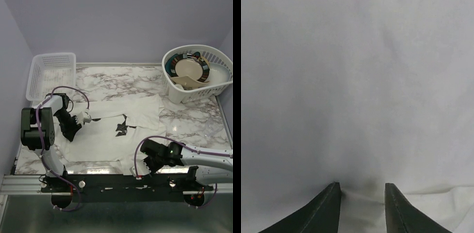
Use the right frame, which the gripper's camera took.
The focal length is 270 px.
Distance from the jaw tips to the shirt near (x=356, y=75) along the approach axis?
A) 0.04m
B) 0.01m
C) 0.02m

C

